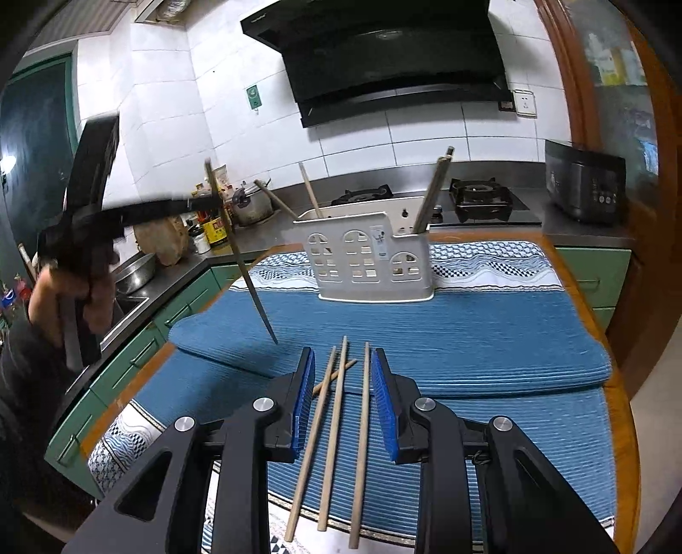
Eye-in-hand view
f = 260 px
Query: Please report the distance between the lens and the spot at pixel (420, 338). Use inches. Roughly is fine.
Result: 13 in
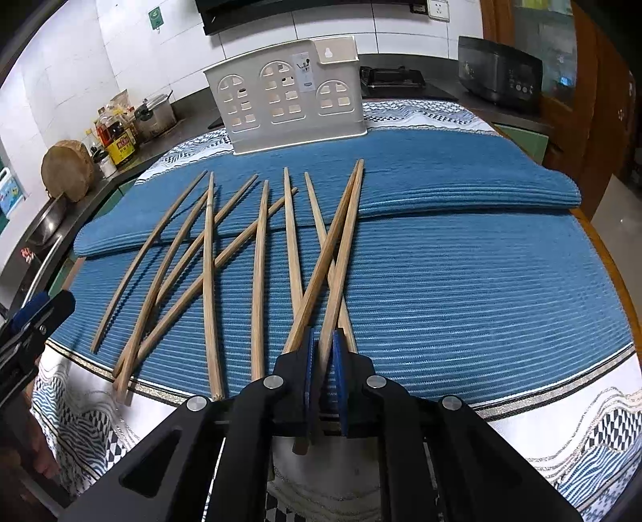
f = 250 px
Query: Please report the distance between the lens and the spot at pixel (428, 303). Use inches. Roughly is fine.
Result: 5 in
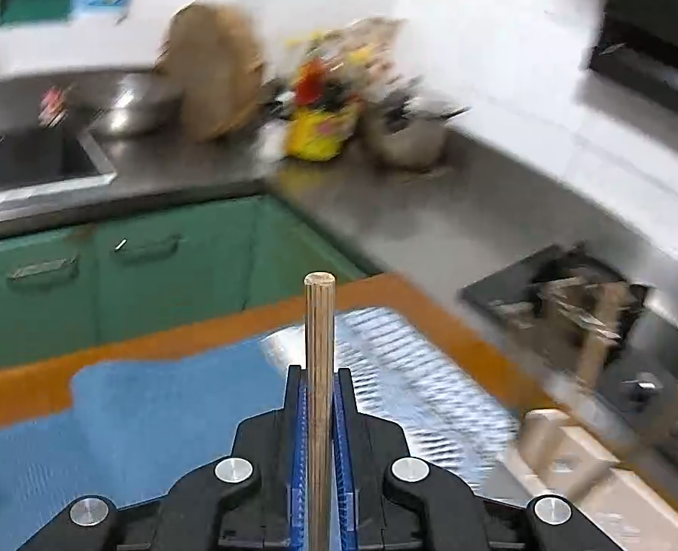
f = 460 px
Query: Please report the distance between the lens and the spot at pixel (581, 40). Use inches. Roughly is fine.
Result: 33 in
